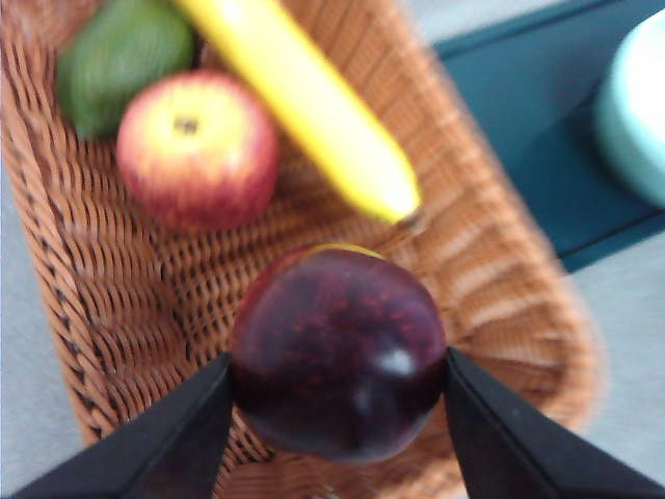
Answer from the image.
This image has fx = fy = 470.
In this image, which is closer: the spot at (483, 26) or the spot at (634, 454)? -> the spot at (634, 454)
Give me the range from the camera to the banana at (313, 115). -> about 22.7 centimeters
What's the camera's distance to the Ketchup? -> no Ketchup visible
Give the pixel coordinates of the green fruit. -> (120, 57)
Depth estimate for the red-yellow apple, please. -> about 19.0 centimeters
